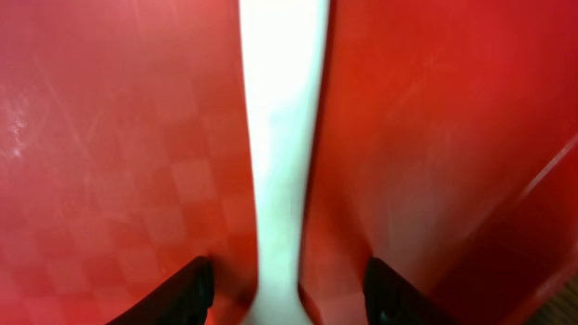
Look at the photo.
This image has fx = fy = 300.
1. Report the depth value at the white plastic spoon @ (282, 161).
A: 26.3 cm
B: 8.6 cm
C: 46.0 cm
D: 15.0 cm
B
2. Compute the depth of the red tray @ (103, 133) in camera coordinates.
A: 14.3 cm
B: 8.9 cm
B
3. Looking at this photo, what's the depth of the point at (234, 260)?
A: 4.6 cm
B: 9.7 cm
B
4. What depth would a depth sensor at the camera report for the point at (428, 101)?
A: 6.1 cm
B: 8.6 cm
B
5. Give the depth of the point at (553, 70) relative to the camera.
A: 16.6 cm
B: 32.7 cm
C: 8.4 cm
C
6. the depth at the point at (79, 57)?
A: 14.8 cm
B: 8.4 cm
B
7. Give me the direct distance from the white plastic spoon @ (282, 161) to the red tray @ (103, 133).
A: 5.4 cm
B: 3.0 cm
A
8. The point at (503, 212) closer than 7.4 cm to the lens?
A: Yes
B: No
B
